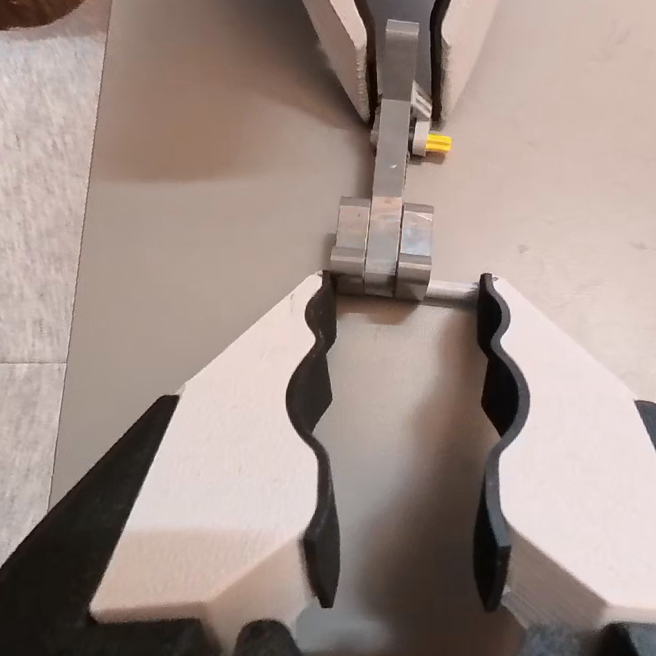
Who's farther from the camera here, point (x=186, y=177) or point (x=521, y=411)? Point (x=186, y=177)
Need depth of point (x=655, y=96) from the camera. 6.3 in
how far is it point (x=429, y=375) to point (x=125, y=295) 3.4 in
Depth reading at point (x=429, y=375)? 5.8 in
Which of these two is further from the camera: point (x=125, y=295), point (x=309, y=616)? Point (x=125, y=295)
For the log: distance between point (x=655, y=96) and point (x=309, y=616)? 7.1 in
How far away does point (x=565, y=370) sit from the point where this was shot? 3.7 in
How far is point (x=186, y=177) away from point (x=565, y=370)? 4.9 in
